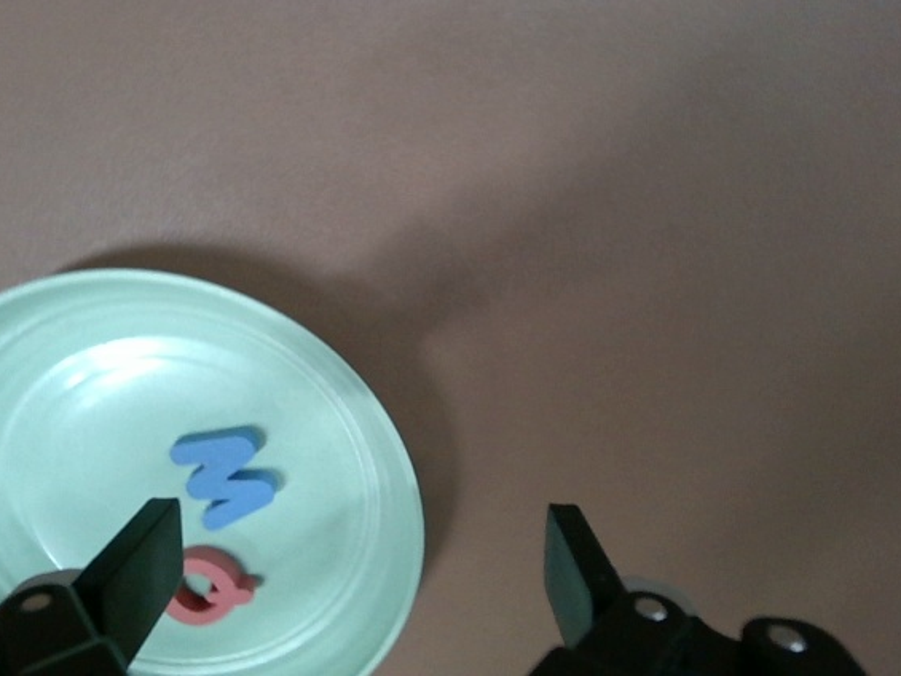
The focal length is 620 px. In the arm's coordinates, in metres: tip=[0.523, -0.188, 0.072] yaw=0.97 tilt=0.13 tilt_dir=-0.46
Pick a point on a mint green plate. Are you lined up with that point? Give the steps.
Mint green plate: at (40, 413)
Spot straight below the gripper: (373, 439)
Error right in the image ≈ -0.128 m
Error up in the image ≈ 0.004 m
Image right, in the arm's axes = (cos(yaw), sin(yaw)) = (cos(0.97), sin(0.97)) = (0.565, 0.825)
Image up, in the arm's axes = (-sin(yaw), cos(yaw)) = (-0.825, 0.565)
Move = error right × image right + error up × image up = -0.128 × (0.565, 0.825) + 0.004 × (-0.825, 0.565) = (-0.076, -0.103) m
Goal = tip + move = (0.523, -0.188) + (-0.076, -0.103) = (0.447, -0.291) m
Distance to move = √((-0.076)² + (-0.103)²) = 0.128 m
Lined up (within 0.02 m)? 0.128 ≥ 0.02, so no
